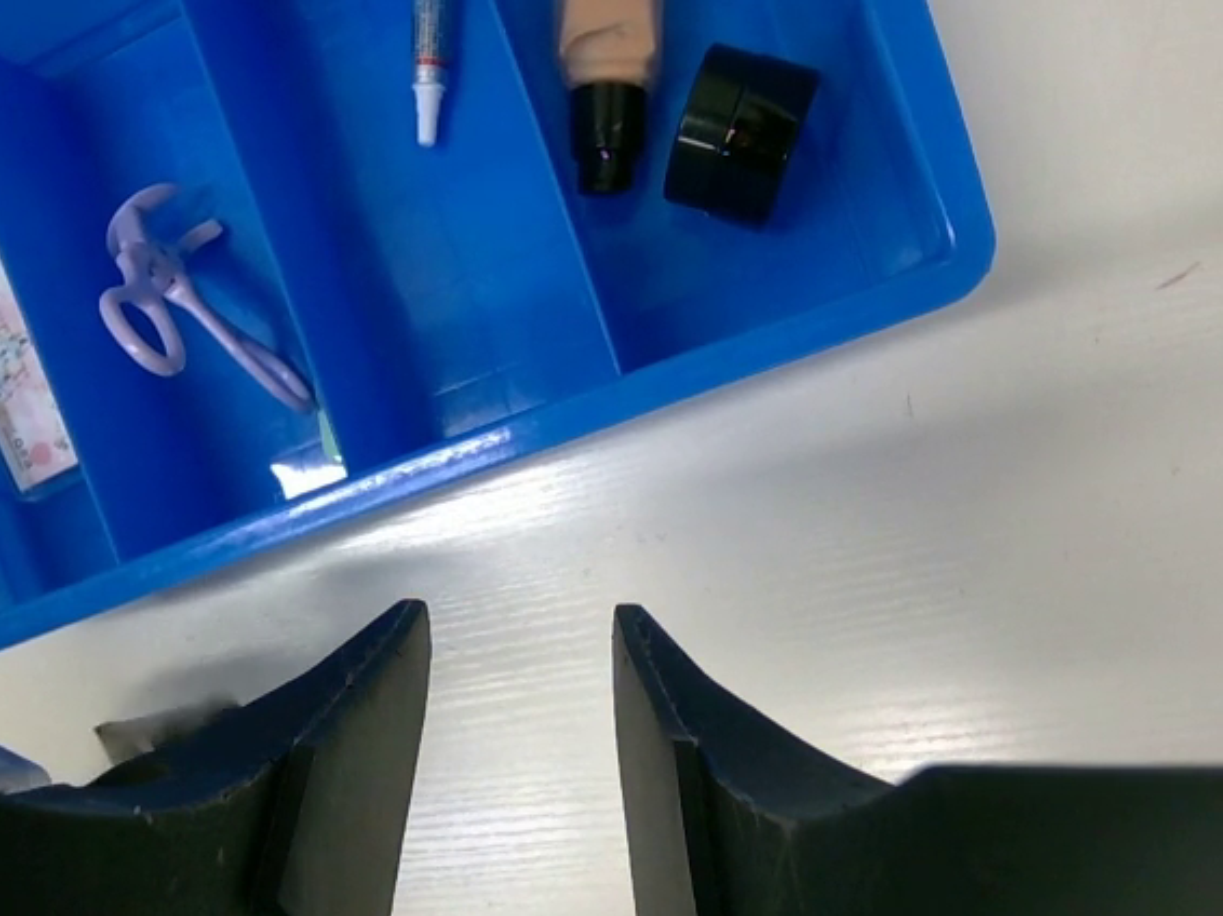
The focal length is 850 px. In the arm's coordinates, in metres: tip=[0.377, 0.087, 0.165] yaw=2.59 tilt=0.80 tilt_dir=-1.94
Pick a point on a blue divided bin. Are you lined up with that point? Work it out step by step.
Blue divided bin: pixel (476, 314)
Spot straight below the gripper: (619, 530)
Gap right in the image ≈ -0.048 m
Gap up in the image ≈ 0.074 m
Image right, in the arm's axes = (cos(yaw), sin(yaw)) = (cos(2.59), sin(2.59)) = (-0.852, 0.524)
Image up, in the arm's axes = (-sin(yaw), cos(yaw)) = (-0.524, -0.852)
Move = gap right × image right + gap up × image up = -0.048 × (-0.852, 0.524) + 0.074 × (-0.524, -0.852) = (0.002, -0.088) m
New position = tip + move = (0.377, 0.087) + (0.002, -0.088) = (0.379, -0.001) m
Distance to move = √(0.002² + (-0.088)²) = 0.088 m
Lined up (within 0.02 m)? 0.088 ≥ 0.02, so no
